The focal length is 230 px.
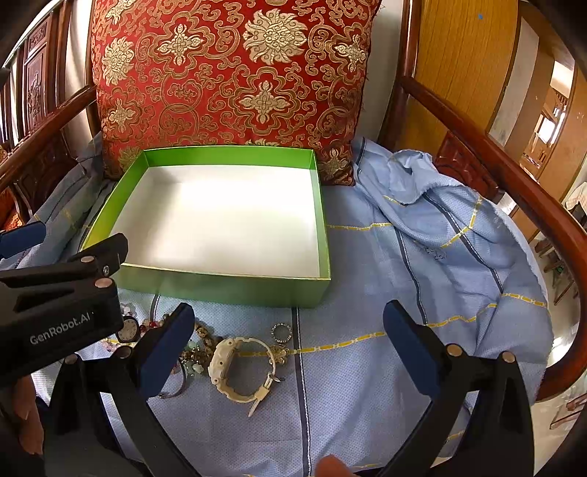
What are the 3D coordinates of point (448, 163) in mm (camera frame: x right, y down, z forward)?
(229, -108, 253)

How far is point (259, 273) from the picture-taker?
10.43 inches

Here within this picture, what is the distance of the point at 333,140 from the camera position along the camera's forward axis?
0.309 m

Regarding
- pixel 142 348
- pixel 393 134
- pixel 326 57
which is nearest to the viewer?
pixel 142 348

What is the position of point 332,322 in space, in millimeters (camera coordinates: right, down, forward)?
(48, 93, 236)

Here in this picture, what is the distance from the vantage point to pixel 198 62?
0.199m

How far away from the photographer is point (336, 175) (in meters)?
0.360

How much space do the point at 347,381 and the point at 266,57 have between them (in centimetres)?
37.4

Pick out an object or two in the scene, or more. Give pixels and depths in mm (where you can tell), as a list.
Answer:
- blue cloth [440, 235]: 238 mm
- empty green box [234, 286]: 201 mm
- small ring [281, 332]
- cream watch [238, 368]: 197 mm

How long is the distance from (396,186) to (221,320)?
0.365 metres

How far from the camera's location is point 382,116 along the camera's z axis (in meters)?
0.483

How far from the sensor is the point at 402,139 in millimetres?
429

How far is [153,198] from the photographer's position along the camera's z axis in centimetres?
32.4

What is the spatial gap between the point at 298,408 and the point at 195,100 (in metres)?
0.378

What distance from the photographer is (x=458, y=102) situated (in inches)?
9.84

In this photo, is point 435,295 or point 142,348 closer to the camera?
point 142,348

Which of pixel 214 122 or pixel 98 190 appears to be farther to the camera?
pixel 98 190

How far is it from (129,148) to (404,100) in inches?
20.62
